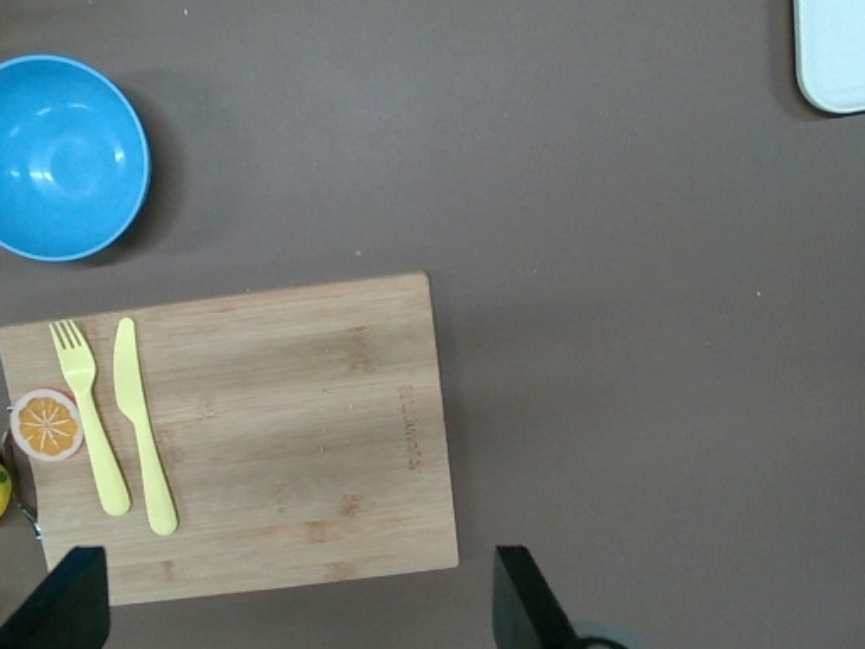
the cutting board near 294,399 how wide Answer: 32 centimeters
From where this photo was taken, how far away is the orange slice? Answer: 50 centimeters
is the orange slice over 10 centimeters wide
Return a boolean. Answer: false
